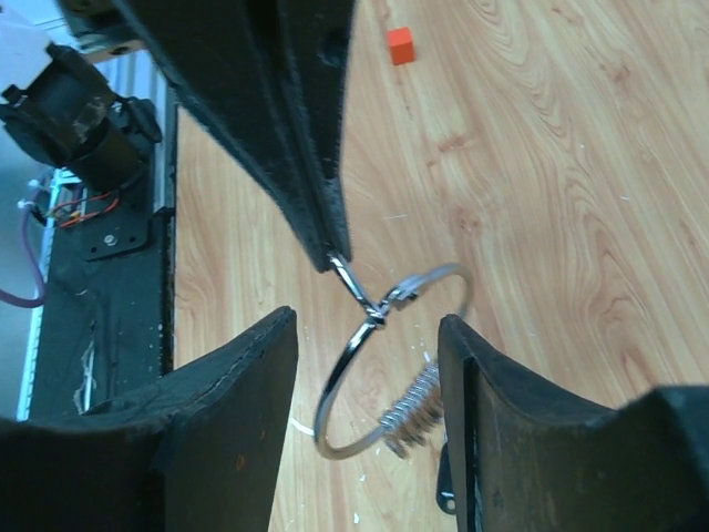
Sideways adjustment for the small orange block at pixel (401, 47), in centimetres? Maybe 2.2 centimetres right.
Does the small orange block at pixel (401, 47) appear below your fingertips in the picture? No.
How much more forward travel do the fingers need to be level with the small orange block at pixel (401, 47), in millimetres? Roughly 417 millimetres ahead of the tips.
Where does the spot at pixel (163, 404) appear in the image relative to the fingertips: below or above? In the image, the spot at pixel (163, 404) is below the fingertips.
